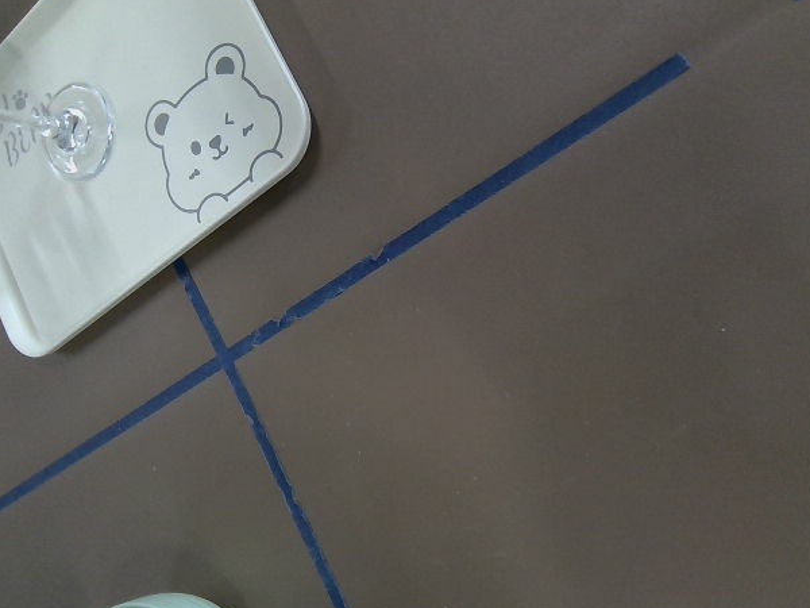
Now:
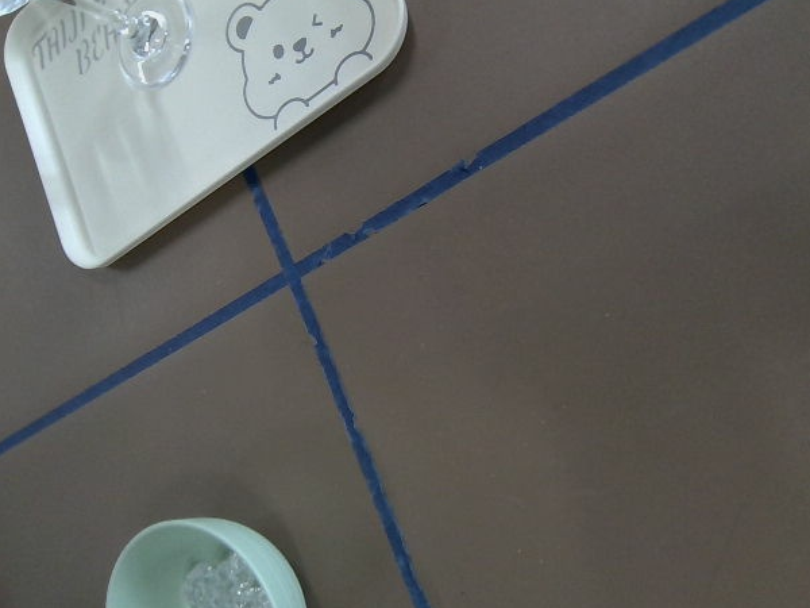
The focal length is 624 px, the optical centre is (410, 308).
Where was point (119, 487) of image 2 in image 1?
[83, 559]
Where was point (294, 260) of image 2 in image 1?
[227, 345]
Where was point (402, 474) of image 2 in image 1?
[340, 542]
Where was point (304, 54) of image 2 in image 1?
[220, 151]
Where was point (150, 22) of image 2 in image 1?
[71, 119]
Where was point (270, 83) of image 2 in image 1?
[190, 178]
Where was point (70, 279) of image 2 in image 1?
[18, 364]
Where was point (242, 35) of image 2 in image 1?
[161, 132]
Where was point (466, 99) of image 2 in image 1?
[370, 196]
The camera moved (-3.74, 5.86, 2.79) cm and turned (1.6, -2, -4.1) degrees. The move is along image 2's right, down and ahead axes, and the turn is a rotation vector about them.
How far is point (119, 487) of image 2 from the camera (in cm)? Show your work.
In image 1: (83, 559)
Lens distortion: small
With the camera's turn undone = (83, 559) rotated by (-1.6, 2, 4.1) degrees = (89, 552)
Parallax in y = 552 - 487 = 65 px
Pixels from centre = 552 - 308 = 244 px
Depth = (focal length * move down - pixels from centre * move ahead) / parallax = (624 * 5.86 - 244 * 2.79) / 65 = (3656.64 - 680.76) / 65 = 2975.88 / 65 = 45.8 cm
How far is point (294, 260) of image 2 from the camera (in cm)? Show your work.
In image 1: (227, 345)
Lens distortion: small
With the camera's turn undone = (227, 345) rotated by (-1.6, 2, 4.1) degrees = (247, 350)
Parallax in y = 350 - 260 = 90 px
Pixels from centre = 350 - 308 = 42 px
Depth = (focal length * move down - pixels from centre * move ahead) / parallax = (624 * 5.86 - 42 * 2.79) / 90 = (3656.64 - 117.18) / 90 = 3539.46 / 90 = 39.3 cm
